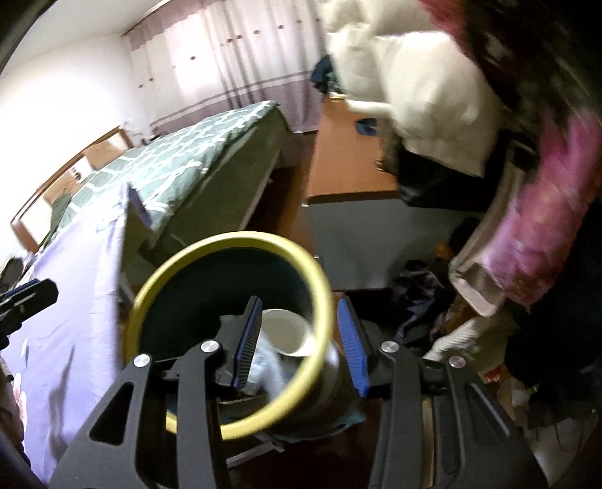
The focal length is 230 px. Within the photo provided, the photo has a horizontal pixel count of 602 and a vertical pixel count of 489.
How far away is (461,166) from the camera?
0.17 meters

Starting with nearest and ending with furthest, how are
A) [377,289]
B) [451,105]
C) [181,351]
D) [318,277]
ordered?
[451,105]
[318,277]
[181,351]
[377,289]

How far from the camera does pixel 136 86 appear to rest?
2.12 m

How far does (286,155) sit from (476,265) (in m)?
2.29

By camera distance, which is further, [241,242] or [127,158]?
[127,158]

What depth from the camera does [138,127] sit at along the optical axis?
2389 millimetres

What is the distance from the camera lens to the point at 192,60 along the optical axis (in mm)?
2001

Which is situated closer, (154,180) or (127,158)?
(154,180)

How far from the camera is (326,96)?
5.073 feet

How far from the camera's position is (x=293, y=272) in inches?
9.57

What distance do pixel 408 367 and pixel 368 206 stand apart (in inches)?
19.37

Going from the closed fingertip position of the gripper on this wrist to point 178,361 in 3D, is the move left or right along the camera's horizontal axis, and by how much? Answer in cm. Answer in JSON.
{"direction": "left", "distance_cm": 4.5}

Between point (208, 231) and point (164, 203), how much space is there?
0.709ft

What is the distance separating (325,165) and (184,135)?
162.9 centimetres

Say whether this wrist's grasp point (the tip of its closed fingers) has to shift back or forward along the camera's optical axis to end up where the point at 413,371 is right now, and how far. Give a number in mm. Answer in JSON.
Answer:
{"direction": "back", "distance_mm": 70}

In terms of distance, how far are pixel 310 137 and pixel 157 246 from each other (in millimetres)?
2348

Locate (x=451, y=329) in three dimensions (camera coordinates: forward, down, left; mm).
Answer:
(439, 200, -363)

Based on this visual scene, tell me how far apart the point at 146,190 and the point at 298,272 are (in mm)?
982

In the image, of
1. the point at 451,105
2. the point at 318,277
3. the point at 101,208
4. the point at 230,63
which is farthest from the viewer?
the point at 230,63

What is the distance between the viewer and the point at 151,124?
2.62 m

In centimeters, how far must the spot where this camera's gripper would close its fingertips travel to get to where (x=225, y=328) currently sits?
5.2

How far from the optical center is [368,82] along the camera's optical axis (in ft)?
0.70

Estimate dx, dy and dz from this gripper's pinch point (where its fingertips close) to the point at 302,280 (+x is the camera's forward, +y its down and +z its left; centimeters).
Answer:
(10.1, -0.2, -0.2)

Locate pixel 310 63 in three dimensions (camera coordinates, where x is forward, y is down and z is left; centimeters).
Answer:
(200.7, -205.9, -12.9)

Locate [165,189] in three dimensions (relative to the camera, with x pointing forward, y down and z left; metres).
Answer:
(0.757, -0.217, 0.509)

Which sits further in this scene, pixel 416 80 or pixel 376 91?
pixel 376 91

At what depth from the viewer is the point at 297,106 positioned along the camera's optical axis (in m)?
2.37
